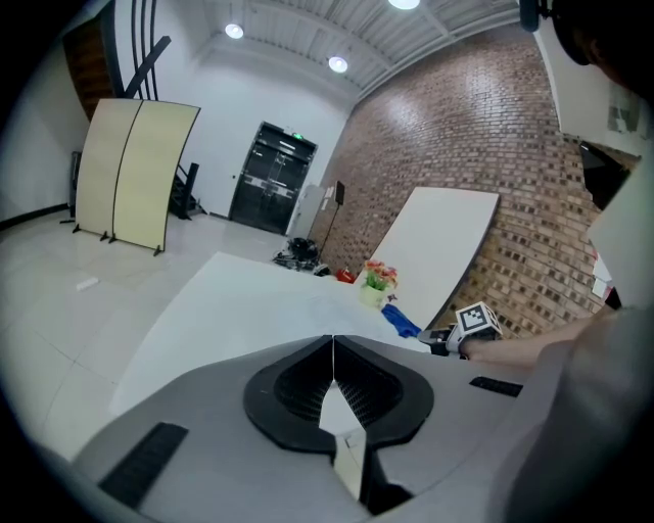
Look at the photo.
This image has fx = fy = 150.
what is distance of point (433, 278) to the camera
No need to be exact.
=> approximately 102 cm
Point (293, 147): less than 880 cm from camera? (Y/N)
=> Y
From point (293, 147), how far is point (404, 310)? No need to be exact.
=> approximately 537 cm
